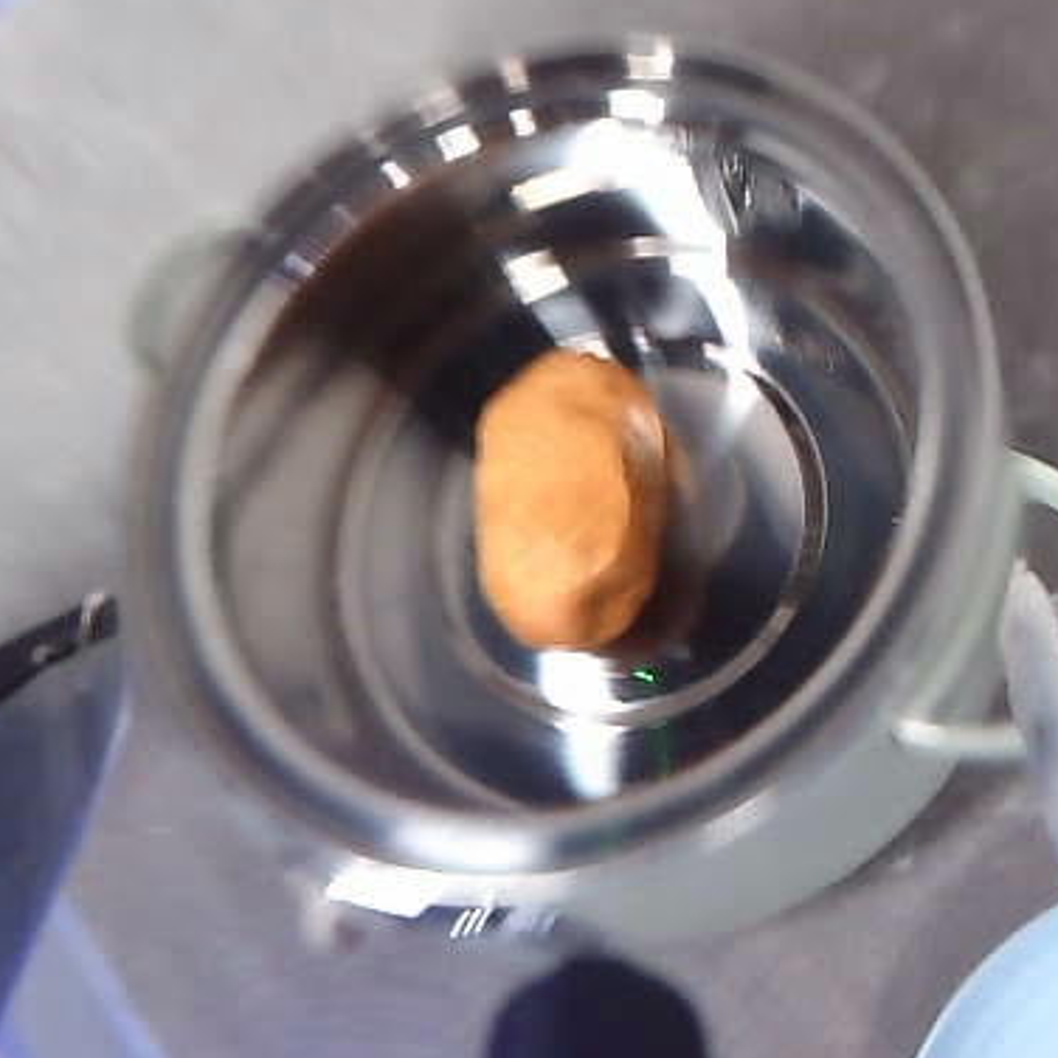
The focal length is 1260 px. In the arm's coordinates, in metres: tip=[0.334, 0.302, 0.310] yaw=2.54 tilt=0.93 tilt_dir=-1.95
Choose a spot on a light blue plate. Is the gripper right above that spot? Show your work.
Light blue plate: at (1045, 1003)
Spot straight below the gripper: (837, 954)
Gap right in the image ≈ 0.056 m
Gap up in the image ≈ -0.014 m
Image right, in the arm's axes = (cos(yaw), sin(yaw)) = (cos(2.54), sin(2.54)) = (-0.824, 0.566)
Image up, in the arm's axes = (-sin(yaw), cos(yaw)) = (-0.566, -0.824)
Move = gap right · image right + gap up · image up = 0.056 · (-0.824, 0.566) + (-0.014) · (-0.566, -0.824) = (-0.038, 0.043) m
New position = tip + move = (0.334, 0.302) + (-0.038, 0.043) = (0.296, 0.345) m
Length of the move = √((-0.038)² + 0.043²) = 0.057 m
Lined up (within 0.02 m)? 0.057 ≥ 0.02, so no
